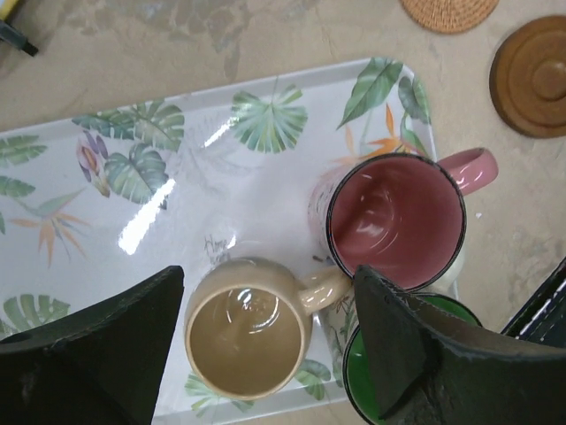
To get the leaf-patterned tray at (191, 181) more centred, should the arm rotate the camera a bit right?
no

If the robot shifts sideways to the camera's left, does it go away from or toward the leaf-patterned tray at (191, 181)?
toward

